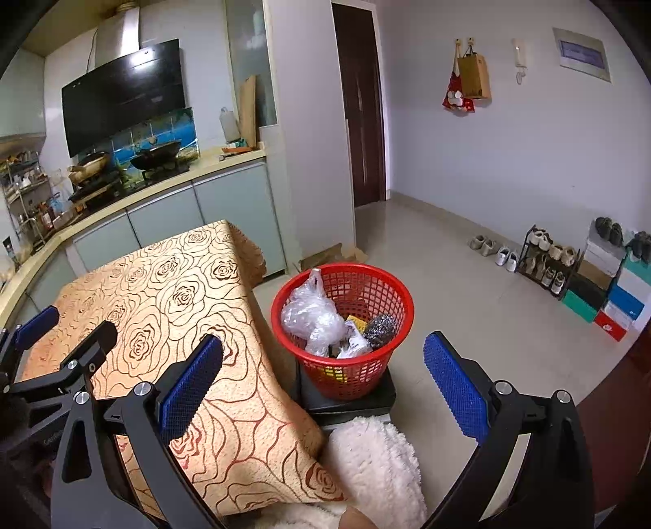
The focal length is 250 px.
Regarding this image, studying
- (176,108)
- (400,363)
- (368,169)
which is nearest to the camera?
(400,363)

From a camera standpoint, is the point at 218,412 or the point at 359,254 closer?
the point at 218,412

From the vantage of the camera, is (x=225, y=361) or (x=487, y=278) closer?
(x=225, y=361)

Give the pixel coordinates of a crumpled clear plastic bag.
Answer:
(311,315)

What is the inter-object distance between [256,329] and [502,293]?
1431 millimetres

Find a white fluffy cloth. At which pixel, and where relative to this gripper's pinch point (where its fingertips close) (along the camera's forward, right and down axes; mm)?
[374,468], offset (111, 65, 222)

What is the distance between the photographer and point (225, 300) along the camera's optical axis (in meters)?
0.38

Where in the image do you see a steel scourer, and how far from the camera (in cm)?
(381, 326), 37.1 cm

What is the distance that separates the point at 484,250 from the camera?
1486 mm

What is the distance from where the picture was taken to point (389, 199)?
8.060 feet

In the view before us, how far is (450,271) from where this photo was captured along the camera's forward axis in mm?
1417

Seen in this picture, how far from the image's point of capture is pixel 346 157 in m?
1.08

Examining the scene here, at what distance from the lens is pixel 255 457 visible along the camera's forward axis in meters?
0.18

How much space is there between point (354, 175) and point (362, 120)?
529 mm

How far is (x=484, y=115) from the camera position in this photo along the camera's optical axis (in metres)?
1.23

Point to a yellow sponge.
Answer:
(356,322)

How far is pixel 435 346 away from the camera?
0.314 feet

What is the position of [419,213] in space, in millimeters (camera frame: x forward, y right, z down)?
(2132, 877, -490)

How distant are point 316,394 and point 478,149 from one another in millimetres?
1865

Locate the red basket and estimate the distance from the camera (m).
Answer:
(366, 280), 0.429 m

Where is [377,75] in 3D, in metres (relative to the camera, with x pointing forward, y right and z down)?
(1.758, 0.496, -1.746)

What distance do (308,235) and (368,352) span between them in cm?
91.2

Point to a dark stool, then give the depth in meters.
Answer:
[352,405], 0.401 meters
